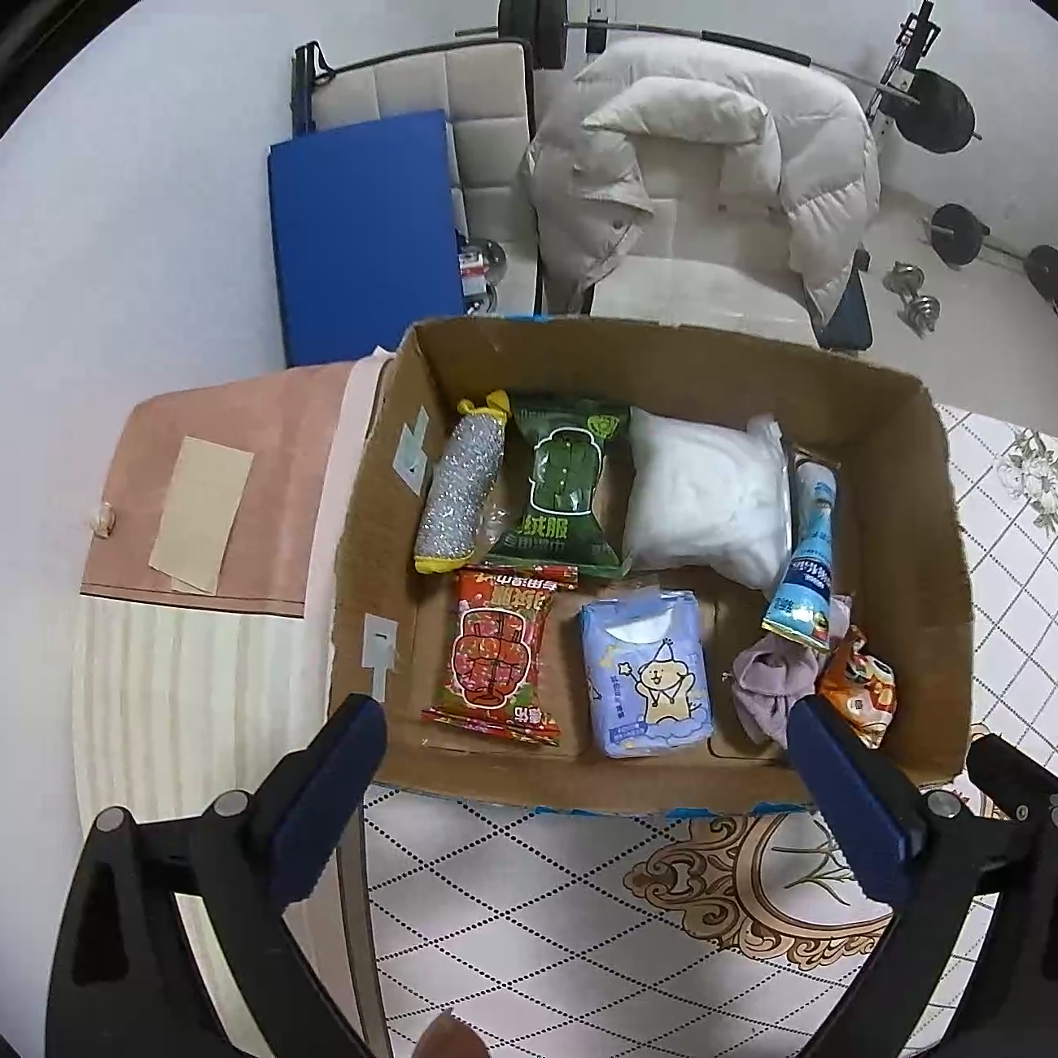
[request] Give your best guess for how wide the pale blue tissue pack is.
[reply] 7.1 cm.
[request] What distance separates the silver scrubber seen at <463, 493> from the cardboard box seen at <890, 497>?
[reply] 29.1 cm.
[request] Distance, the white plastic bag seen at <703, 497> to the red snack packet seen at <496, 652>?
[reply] 15.1 cm.
